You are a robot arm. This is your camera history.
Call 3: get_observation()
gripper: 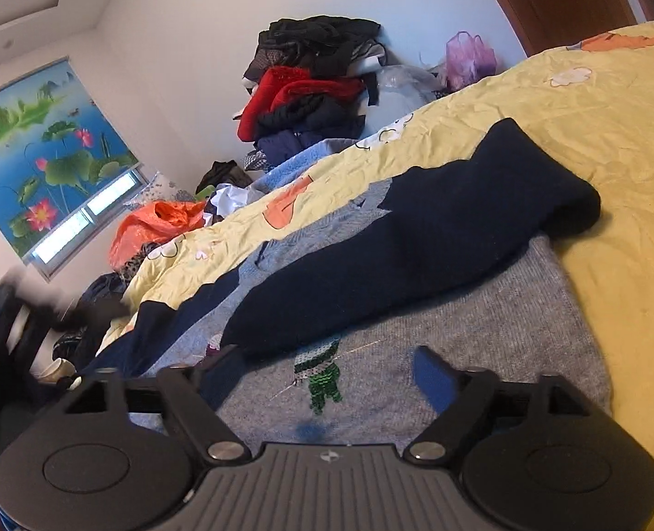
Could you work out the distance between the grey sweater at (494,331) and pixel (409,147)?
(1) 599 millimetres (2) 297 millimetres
(2)
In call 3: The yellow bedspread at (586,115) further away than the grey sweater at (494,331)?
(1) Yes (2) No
(1)
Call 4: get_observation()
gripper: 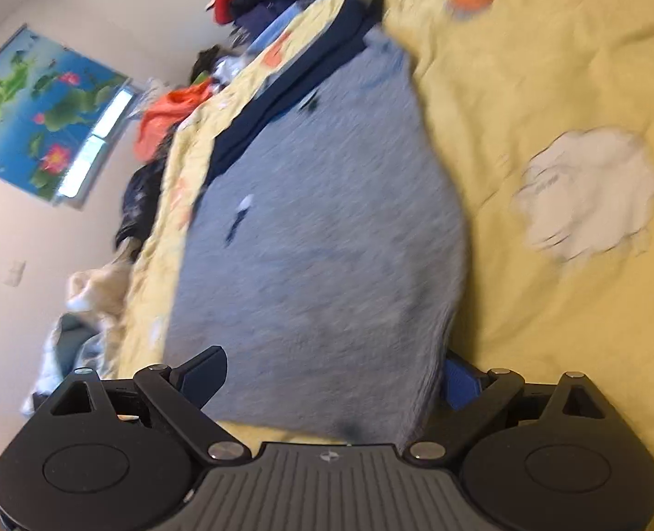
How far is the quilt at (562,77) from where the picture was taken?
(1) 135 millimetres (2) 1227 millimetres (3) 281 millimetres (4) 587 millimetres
(1)
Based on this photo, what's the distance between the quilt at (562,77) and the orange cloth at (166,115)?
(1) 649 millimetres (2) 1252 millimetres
(2)
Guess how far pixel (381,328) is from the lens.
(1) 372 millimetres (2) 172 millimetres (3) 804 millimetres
(2)
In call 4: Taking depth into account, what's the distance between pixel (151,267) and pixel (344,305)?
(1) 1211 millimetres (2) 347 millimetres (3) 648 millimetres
(3)
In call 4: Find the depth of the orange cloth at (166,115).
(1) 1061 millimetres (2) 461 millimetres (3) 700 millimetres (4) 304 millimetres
(1)
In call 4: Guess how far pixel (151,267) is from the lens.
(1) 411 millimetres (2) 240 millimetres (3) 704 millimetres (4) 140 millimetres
(3)
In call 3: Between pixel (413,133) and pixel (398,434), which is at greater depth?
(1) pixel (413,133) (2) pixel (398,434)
(1)
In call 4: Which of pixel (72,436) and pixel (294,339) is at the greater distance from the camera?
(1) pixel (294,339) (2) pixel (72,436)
(1)
